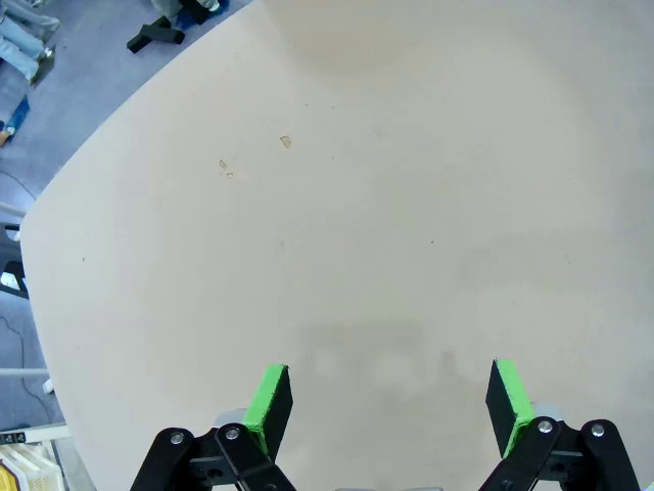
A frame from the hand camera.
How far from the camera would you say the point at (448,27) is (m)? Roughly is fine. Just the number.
0.26
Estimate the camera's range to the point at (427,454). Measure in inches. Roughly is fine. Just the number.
9
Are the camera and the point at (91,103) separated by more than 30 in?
Yes
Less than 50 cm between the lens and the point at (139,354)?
Yes
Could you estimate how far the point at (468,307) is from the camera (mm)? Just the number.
226
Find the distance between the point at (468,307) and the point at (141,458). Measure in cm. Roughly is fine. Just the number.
31
